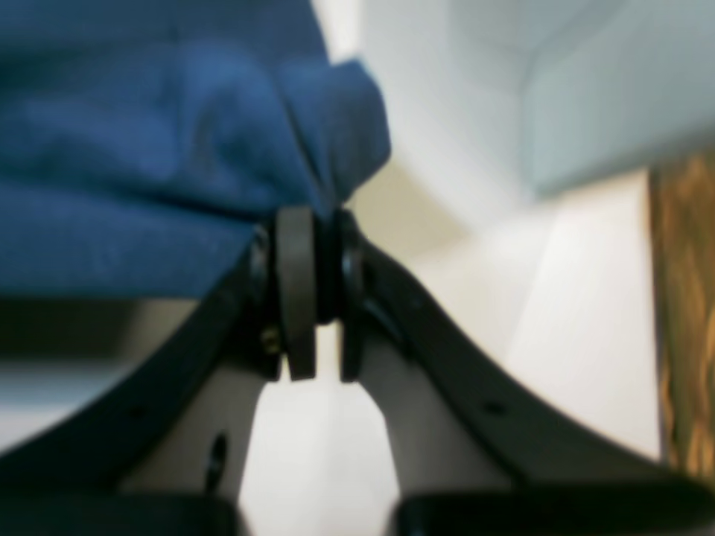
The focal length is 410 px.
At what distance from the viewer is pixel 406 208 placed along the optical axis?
25.2cm

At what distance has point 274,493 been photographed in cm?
20.4

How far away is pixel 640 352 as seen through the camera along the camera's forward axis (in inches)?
11.90

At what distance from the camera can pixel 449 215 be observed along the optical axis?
262 mm

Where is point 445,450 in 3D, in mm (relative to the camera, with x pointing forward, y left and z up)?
(64, -13, -28)

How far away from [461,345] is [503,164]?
0.239 m

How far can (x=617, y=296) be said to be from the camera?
11.87 inches

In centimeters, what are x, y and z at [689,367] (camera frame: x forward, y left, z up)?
(31.7, -24.1, -7.2)

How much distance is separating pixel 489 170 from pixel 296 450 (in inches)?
8.23

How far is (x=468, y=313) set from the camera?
0.845ft

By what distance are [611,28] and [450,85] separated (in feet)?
0.288

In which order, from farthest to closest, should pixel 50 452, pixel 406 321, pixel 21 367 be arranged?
pixel 21 367
pixel 406 321
pixel 50 452

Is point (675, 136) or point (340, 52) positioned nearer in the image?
point (675, 136)

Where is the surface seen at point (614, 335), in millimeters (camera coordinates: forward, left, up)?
(296, -176, -46)

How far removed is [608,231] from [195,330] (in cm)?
31.4

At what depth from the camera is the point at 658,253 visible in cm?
32.1

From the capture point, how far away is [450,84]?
0.276 metres

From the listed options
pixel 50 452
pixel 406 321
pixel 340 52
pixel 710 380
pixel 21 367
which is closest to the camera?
pixel 50 452

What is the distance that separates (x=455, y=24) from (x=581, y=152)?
12.4 centimetres

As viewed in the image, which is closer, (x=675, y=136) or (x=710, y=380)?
(x=675, y=136)

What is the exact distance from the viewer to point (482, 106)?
28.2 cm

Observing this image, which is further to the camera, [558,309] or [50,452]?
[558,309]

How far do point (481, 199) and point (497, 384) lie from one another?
0.224 metres
